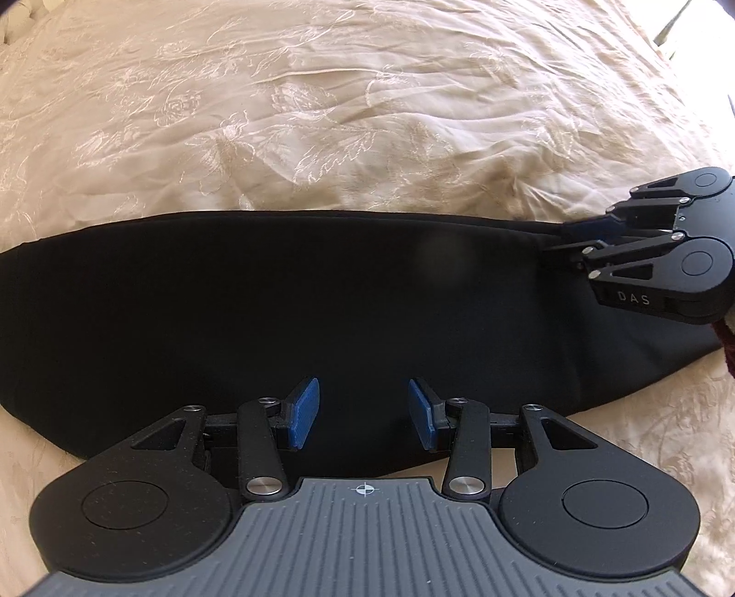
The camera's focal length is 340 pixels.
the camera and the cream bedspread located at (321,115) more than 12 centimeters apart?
yes
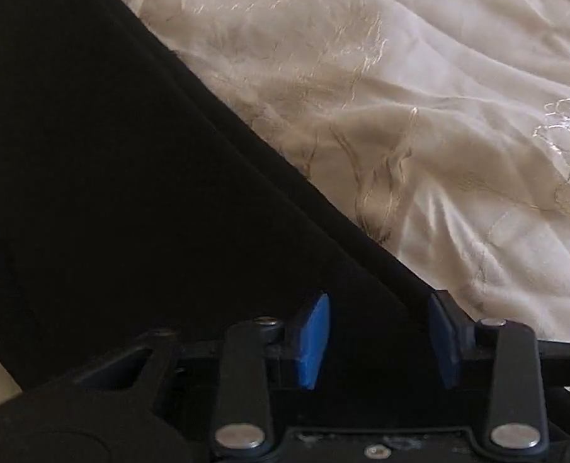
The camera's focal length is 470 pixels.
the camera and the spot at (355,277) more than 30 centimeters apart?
no
